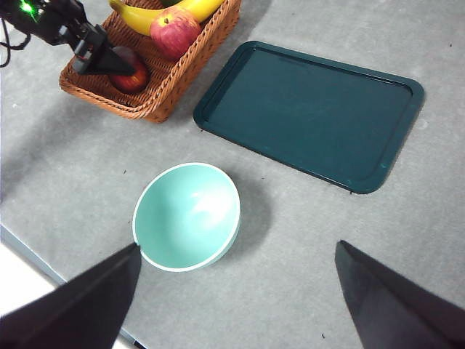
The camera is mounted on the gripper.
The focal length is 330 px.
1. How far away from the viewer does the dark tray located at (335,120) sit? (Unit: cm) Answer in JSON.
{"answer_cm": 40.7}
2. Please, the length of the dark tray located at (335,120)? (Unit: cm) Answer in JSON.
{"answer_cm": 26.8}
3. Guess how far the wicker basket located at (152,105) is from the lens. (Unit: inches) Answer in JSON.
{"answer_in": 16.5}
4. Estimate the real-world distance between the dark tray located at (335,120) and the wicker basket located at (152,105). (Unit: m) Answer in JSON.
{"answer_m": 0.230}
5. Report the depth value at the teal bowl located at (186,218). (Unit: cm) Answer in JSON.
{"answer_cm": 40.2}
